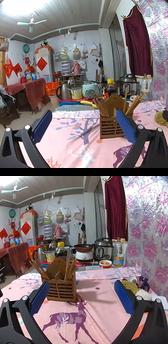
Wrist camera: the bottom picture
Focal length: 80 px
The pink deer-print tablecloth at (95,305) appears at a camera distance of 29 cm.
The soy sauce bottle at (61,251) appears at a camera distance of 39 cm.
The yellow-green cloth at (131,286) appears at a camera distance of 32 cm.
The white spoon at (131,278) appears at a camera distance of 44 cm.
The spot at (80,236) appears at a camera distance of 241 cm.
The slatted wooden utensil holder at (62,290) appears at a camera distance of 31 cm.
